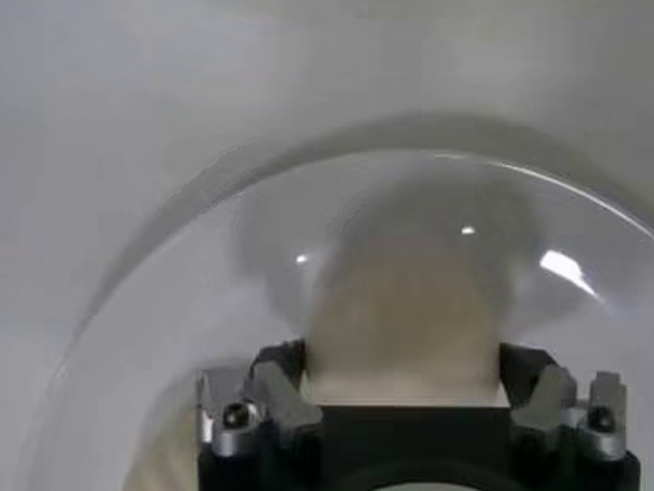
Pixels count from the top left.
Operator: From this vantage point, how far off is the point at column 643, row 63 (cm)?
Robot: 23.9 cm
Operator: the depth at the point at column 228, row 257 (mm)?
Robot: 233 mm
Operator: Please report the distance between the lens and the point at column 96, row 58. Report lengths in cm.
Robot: 26.0 cm
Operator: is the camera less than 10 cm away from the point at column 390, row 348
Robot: nope
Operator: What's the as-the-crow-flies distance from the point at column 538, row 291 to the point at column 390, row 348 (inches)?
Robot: 2.7 in
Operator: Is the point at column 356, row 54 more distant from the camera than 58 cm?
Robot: nope
